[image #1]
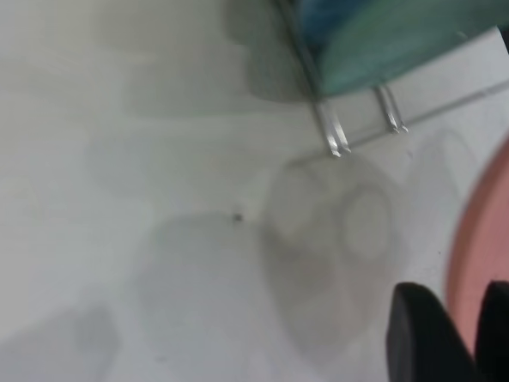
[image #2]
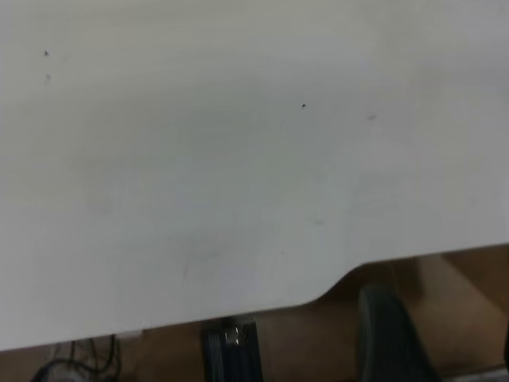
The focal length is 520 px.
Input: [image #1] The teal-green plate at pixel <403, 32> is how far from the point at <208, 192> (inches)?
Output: About 5.1 inches.
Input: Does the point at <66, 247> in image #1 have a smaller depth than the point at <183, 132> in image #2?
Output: Yes.
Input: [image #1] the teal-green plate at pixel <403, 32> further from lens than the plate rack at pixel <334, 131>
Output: No.
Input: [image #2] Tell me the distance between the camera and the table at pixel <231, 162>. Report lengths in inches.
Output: About 16.4 inches.
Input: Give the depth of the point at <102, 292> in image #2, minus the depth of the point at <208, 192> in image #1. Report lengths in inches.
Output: 4.1 inches.
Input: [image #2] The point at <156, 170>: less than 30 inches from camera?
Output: Yes.
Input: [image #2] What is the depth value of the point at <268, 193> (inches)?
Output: About 16.3 inches.
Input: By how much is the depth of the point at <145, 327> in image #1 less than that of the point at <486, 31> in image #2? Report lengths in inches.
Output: 8.4 inches.
